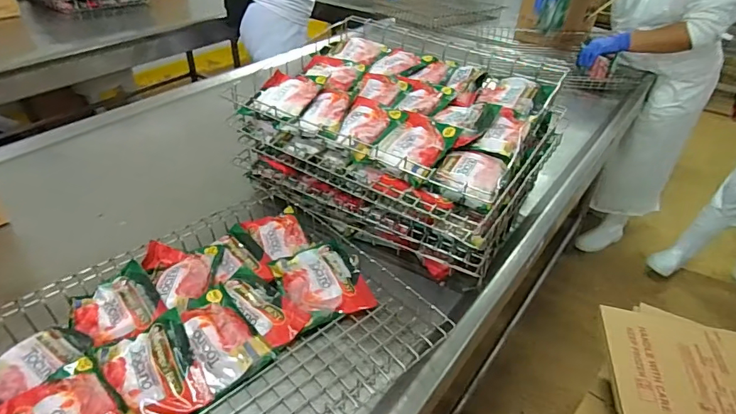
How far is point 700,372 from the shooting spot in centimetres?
83.0

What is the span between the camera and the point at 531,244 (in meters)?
0.842

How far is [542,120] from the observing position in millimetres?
878

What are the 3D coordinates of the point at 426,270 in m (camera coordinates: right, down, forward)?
(0.099, 0.107, 0.771)

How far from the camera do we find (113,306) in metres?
0.662

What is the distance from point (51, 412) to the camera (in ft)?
1.753

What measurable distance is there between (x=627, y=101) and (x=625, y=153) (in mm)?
427

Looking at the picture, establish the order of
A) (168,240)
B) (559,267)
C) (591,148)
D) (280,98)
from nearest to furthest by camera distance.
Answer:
(168,240) < (280,98) < (591,148) < (559,267)

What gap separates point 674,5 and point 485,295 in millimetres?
1206

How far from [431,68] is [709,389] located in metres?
0.778

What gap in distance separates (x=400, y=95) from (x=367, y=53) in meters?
0.175

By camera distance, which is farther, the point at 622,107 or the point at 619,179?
the point at 619,179

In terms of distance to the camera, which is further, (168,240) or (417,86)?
(417,86)

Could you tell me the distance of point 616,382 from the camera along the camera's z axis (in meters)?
0.810

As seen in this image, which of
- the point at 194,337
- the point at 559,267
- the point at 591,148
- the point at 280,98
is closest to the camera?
the point at 194,337

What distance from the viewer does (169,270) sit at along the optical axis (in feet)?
2.351

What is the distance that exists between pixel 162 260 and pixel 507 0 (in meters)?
1.902

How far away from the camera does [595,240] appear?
1897 mm

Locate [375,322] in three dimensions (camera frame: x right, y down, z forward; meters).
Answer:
(0.011, 0.171, 0.680)

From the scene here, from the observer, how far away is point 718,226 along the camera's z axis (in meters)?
1.673

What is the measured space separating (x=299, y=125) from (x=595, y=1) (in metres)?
1.537

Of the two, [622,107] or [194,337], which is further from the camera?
[622,107]

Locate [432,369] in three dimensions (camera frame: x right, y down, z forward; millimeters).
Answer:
(88, 219, 616)
